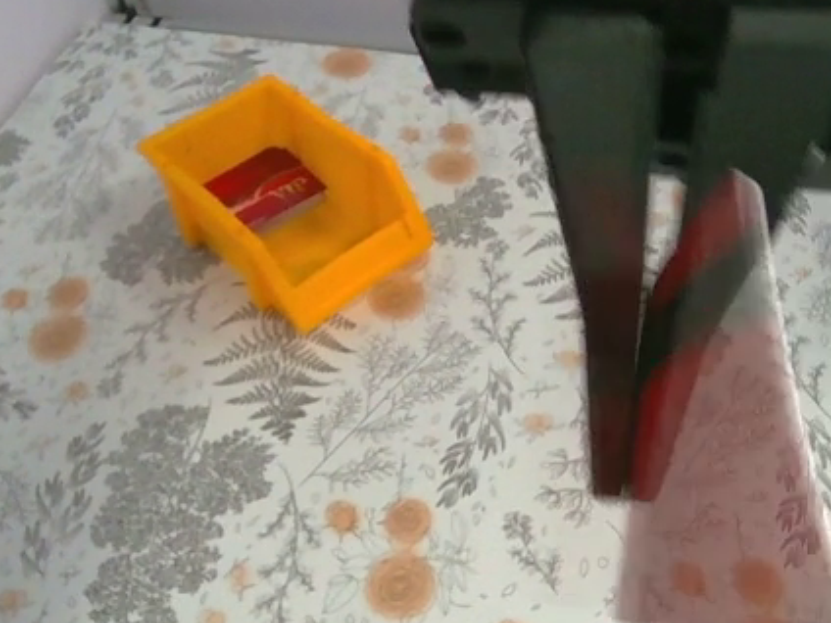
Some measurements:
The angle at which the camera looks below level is 50 deg.
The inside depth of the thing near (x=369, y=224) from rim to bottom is 0.075 metres.
